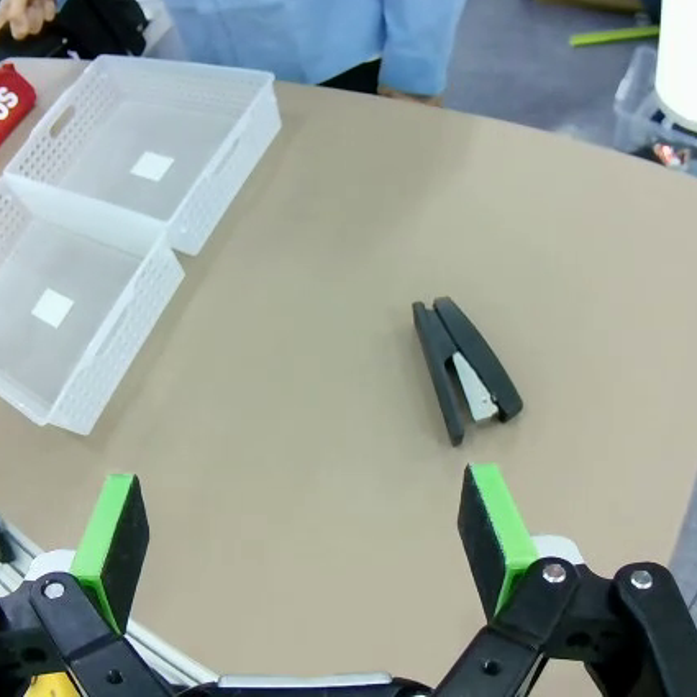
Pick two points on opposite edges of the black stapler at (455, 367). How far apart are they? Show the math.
Real size ≈ 5.3 cm
Endpoints: (432, 375), (494, 355)
Size in pixels = √((494 - 432)² + (375 - 355)²) = 65 px
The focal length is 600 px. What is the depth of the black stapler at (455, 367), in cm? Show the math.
Distance from the camera = focal length · real size / size in pixels = 600 · 5.3 / 65 = 48.9 cm
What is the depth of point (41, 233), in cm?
69.5
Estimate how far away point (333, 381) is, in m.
0.510
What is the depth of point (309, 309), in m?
0.548
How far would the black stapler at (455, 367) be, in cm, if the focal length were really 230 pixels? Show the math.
Distance from the camera = focal length · real size / size in pixels = 230 · 5.3 / 65 = 18.8 cm
